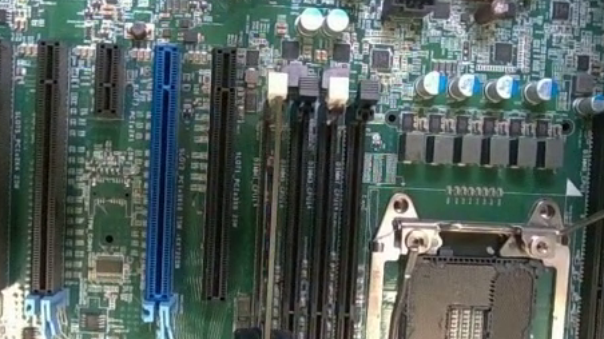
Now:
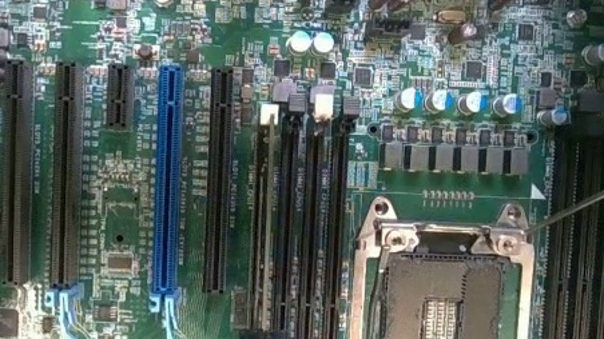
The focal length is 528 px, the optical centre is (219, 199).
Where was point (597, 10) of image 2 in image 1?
out of view
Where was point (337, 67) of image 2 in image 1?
[352, 48]
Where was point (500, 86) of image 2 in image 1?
[532, 70]
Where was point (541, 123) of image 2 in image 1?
[578, 112]
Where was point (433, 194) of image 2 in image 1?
[458, 190]
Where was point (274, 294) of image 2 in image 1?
[281, 301]
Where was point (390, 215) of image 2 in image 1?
[411, 214]
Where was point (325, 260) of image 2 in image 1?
[338, 264]
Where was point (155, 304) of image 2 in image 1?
[149, 313]
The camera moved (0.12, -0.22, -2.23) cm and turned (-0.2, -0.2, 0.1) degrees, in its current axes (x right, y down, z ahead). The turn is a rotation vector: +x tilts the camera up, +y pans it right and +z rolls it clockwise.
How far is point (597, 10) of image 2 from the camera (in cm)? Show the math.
Match in image 1: out of view, so can't triangulate
Depth: about 21.4 cm
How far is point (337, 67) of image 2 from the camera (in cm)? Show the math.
Match in image 1: (352, 48)
Lens distortion: small
Corrected for the turn = (352, 48) rotated by (0.2, 0.2, -0.1) degrees = (354, 46)
Shift in y = 46 - 67 = -21 px
Pixels from centre = 46 - 199 = -153 px
Depth = (focal length * move down - pixels from centre * move ahead) / shift = (528 * (-0.22) - (-153) * (-2.23)) / (-21) = (-116.16 - 341.19) / (-21) = -457.35 / (-21) = 21.8 cm
